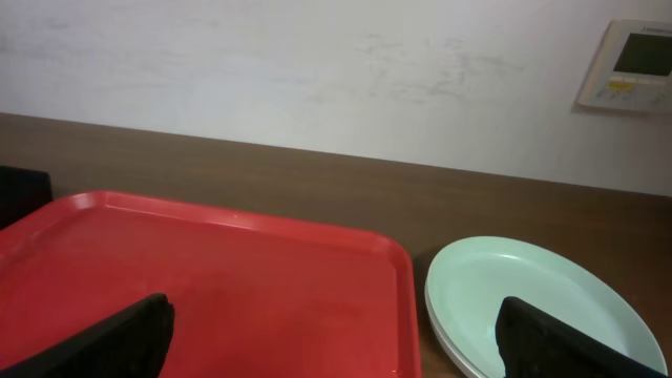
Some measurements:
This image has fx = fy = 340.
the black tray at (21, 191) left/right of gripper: left
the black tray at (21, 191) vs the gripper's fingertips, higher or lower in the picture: higher
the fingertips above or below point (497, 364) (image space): above
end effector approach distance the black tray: 26 cm
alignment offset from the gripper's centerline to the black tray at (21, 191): left 34 cm, then down 9 cm
